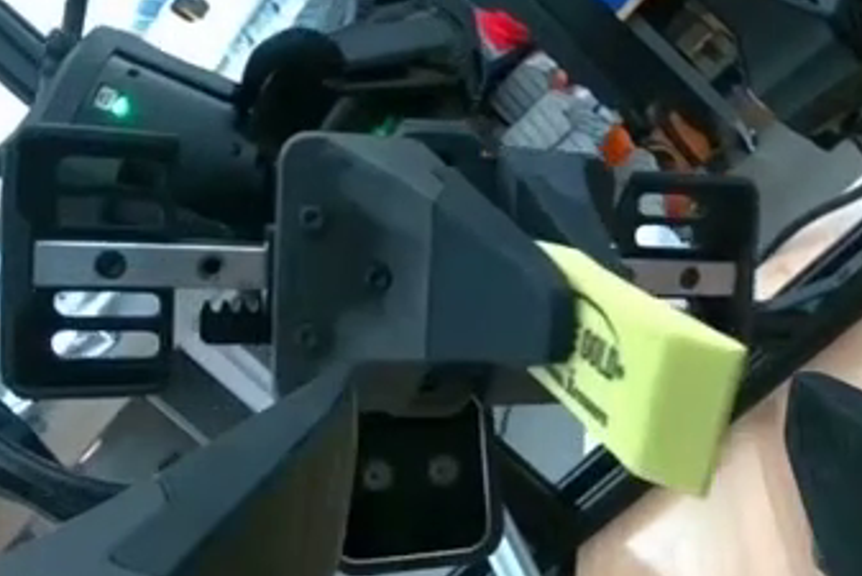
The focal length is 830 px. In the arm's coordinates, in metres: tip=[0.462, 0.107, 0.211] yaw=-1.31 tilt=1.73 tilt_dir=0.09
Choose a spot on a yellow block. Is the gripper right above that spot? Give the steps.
Yellow block: pixel (648, 377)
Where the gripper would land: (589, 421)
Gap right in the picture ≈ 0.010 m
Gap up in the picture ≈ -0.008 m (measured in the arm's xy plane; from this camera angle, the point appears above the landing spot)
Picture right, in the arm's axes = (cos(yaw), sin(yaw)) = (cos(-1.31), sin(-1.31)) = (0.258, -0.966)
Picture up, in the arm's axes = (-sin(yaw), cos(yaw)) = (0.966, 0.258)
Move = gap right × picture right + gap up × picture up = 0.010 × (0.258, -0.966) + (-0.008) × (0.966, 0.258) = (-0.005, -0.012) m
Target = tip + move = (0.462, 0.107) + (-0.005, -0.012) = (0.457, 0.095) m
Length of the move = √((-0.005)² + (-0.012)²) = 0.013 m
Lined up (within 0.02 m)? 0.013 < 0.02, so yes
